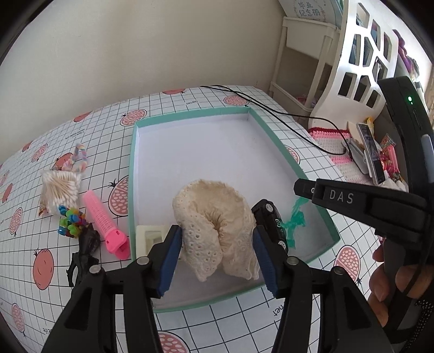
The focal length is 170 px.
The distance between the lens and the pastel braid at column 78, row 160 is 25cm.
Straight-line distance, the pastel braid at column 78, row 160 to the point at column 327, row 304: 39cm.
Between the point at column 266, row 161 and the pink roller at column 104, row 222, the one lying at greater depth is the point at column 266, row 161.
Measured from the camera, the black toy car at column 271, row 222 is 17cm away.
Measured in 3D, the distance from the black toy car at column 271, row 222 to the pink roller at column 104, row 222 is 19cm.
